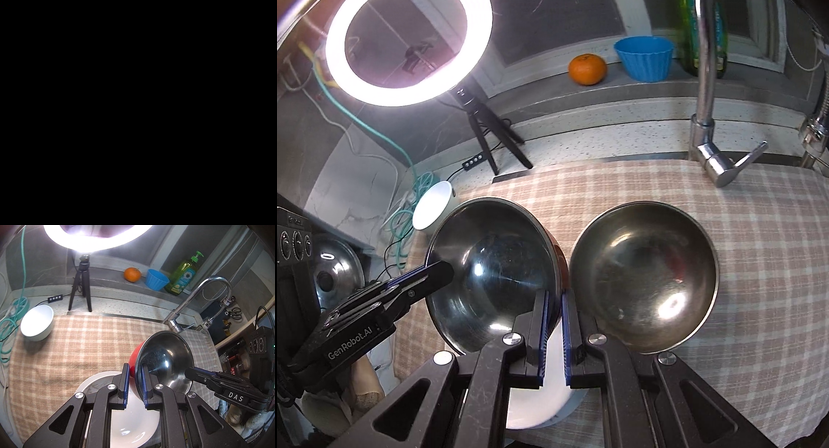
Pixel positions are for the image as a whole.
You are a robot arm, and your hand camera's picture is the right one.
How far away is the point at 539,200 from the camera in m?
0.36

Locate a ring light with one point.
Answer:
(408, 43)

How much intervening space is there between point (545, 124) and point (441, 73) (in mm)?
246

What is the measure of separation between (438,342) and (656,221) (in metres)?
0.39

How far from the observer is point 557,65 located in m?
0.42

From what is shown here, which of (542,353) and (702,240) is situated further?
(702,240)

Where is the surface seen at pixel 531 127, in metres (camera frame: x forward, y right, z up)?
(0.459, -0.047, 0.212)

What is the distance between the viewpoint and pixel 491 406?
43 mm

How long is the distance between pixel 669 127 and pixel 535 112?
10.79 inches

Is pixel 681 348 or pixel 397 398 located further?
pixel 681 348

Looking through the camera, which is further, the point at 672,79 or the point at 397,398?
the point at 672,79

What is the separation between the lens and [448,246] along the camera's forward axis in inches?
6.29

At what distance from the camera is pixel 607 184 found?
326 millimetres

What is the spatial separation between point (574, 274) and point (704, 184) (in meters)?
0.23

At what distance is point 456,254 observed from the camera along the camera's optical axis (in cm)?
16.4

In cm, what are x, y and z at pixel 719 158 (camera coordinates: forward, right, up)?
(22.7, 21.9, 9.0)

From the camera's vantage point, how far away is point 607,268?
0.743 ft

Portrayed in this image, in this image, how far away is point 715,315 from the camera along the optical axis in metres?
0.19
